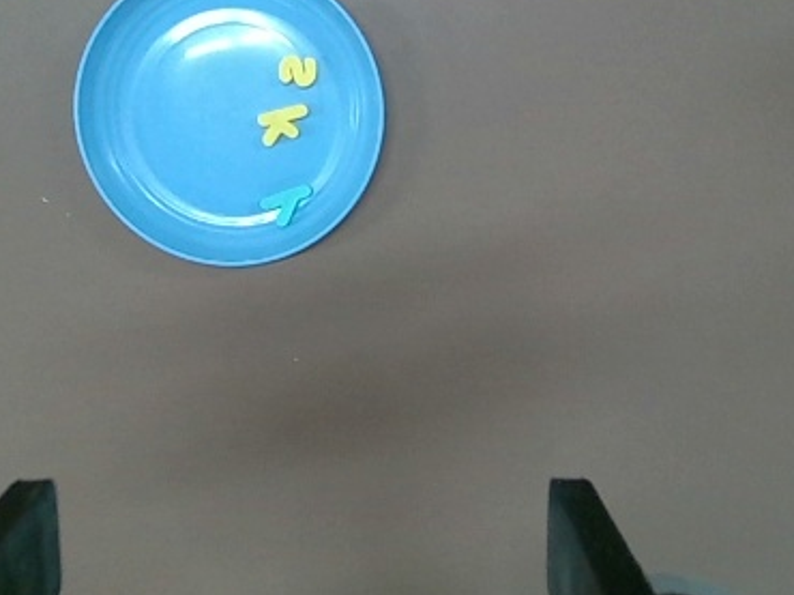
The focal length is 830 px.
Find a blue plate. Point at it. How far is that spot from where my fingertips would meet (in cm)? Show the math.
Where the fingertips would meet: at (306, 498), depth: about 16.4 cm
Blue plate: at (230, 99), depth: about 54.7 cm
Forward = object depth - fingertip depth = 54.7 - 16.4 = 38.3 cm
Right of the fingertips: about -7.3 cm
Down from the fingertips: about -11.7 cm
Straight-line distance = sqrt(forward^2 + right^2 + down^2) = sqrt(38.3^2 + (-7.3)^2 + (-11.7)^2) = 40.7 cm
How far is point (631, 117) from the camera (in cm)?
55.8
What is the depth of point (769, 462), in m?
0.59
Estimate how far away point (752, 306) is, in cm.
57.7
